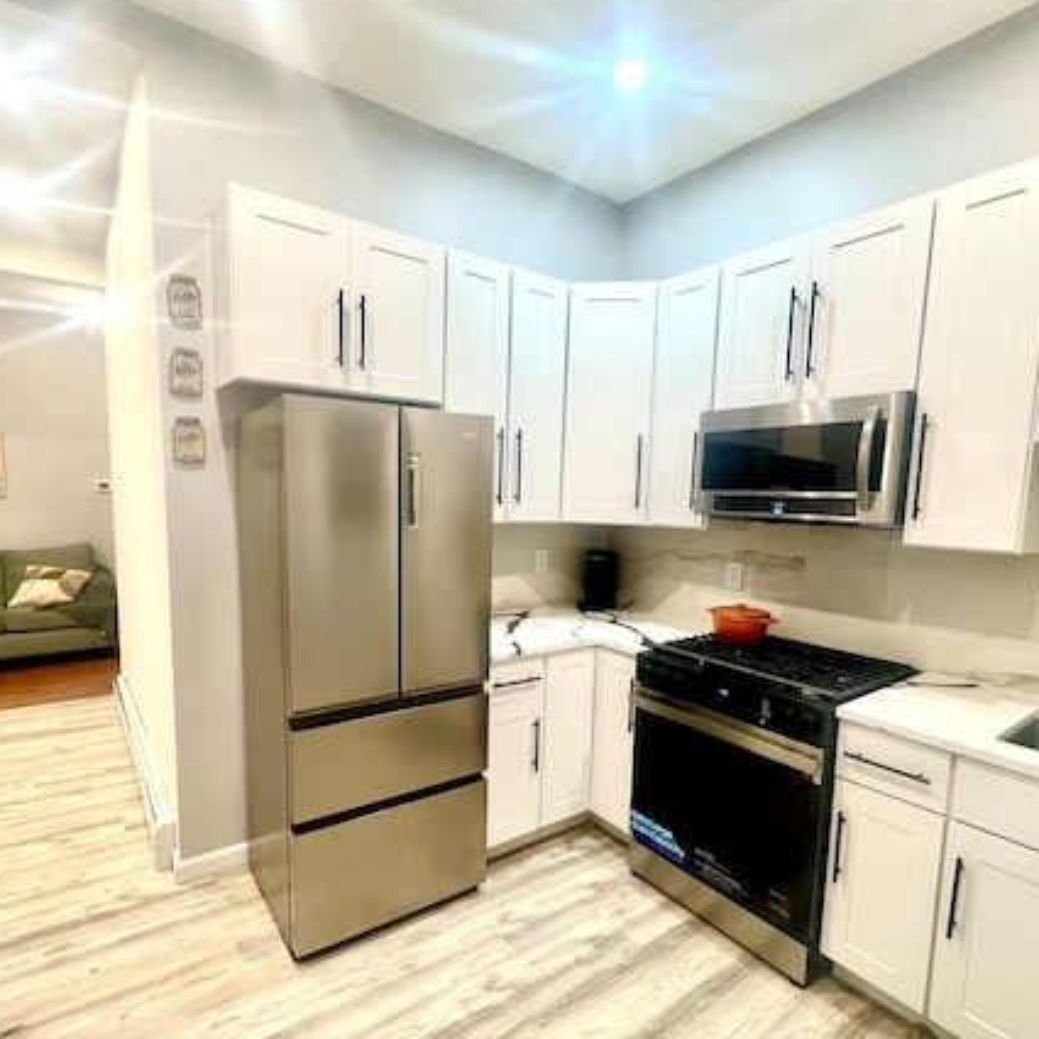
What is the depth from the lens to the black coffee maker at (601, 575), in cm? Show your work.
Edges: (601, 547), (597, 612)
True size across the line of sight ~ 35.1 cm
Size in pixels = sqrt((601 - 597)**2 + (612 - 547)**2) = 65 px
Focal length ~ 620 px
Distance from the camera = focal length * true size / size in pixels = 620 * 35.1 / 65 = 334.8 cm
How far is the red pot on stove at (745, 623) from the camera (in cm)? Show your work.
Edges: (711, 625), (775, 621)
True size across the line of sight ~ 25.7 cm
Size in pixels = sqrt((775 - 711)**2 + (625 - 621)**2) = 64 px
Distance from the camera = focal length * true size / size in pixels = 620 * 25.7 / 64 = 249.0 cm
